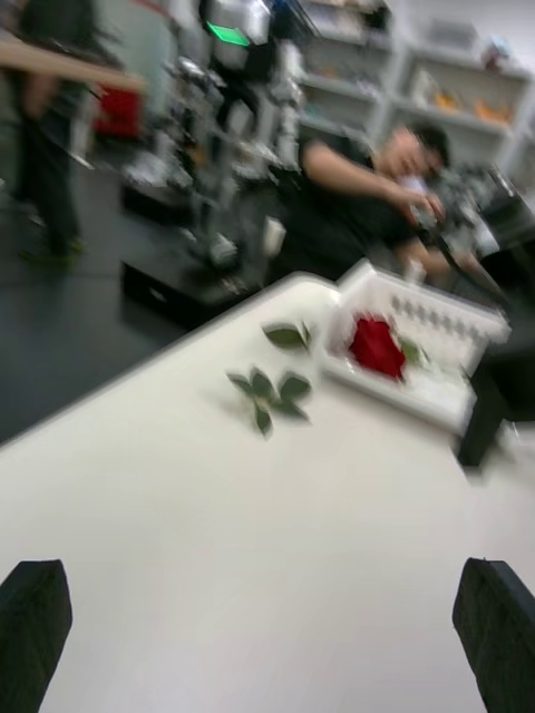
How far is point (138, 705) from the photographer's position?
278 millimetres

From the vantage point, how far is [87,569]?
34.4 cm

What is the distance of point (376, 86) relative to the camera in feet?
15.664

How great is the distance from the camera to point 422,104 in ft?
15.650

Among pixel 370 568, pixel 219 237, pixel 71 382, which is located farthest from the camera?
pixel 219 237

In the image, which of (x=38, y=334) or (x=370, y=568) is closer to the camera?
(x=370, y=568)

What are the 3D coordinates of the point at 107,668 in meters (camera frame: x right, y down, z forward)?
(-0.106, 0.210, 0.290)

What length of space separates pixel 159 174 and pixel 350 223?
3.251 meters

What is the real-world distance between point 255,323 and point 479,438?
552 mm

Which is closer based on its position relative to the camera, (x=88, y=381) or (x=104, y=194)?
(x=88, y=381)

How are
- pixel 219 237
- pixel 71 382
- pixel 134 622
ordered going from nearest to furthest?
pixel 134 622 < pixel 71 382 < pixel 219 237

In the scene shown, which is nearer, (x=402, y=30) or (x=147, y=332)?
(x=147, y=332)

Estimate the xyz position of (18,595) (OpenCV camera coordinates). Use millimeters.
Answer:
(-49, 48, 86)

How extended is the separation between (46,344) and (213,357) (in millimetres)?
1466

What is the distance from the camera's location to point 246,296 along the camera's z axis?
237.5 centimetres

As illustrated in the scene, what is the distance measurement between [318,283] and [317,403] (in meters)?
0.487

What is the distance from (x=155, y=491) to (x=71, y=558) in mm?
94

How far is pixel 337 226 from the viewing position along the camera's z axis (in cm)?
144.0

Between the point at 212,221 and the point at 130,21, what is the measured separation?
338.9 cm

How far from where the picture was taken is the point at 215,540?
1.288 ft

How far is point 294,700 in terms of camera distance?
0.301 meters

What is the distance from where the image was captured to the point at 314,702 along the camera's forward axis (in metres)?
0.302

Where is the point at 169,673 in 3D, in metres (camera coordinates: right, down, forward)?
(-0.065, 0.218, 0.297)
